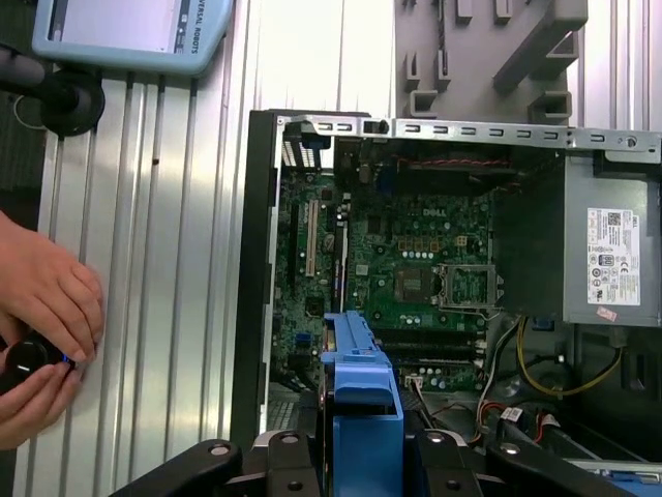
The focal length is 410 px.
<question>Check whether the distance from the camera to the slatted table at column 187, row 258 is below 0.36 metres. (Y/N)</question>
<answer>N</answer>
<question>Looking at this photo, is the spot at column 561, row 129 or the spot at column 198, row 161 farther from where the picture was taken?</question>
<answer>spot at column 198, row 161</answer>
<question>Camera-to-spot at column 88, row 285 range, in meters? No need to be exact. Digits only.</question>
<answer>0.47</answer>
<question>Tell me the distance from the viewpoint to the spot at column 114, row 381. (in meters) No need to be exact. Digits only.</question>
<answer>0.48</answer>
<question>What's the depth of the spot at column 558, row 386 in this frame, in meters? No need to be exact. Digits only.</question>
<answer>0.47</answer>
<question>How far is the spot at column 561, row 129 to the slatted table at column 187, row 258, in meters? No need to be exact. Digits only.</question>
<answer>0.41</answer>
<question>Could you tell me how far apart the spot at column 114, row 381 and the spot at column 150, row 238 really are, in meters? No need to be exact. Digits only.</question>
<answer>0.17</answer>
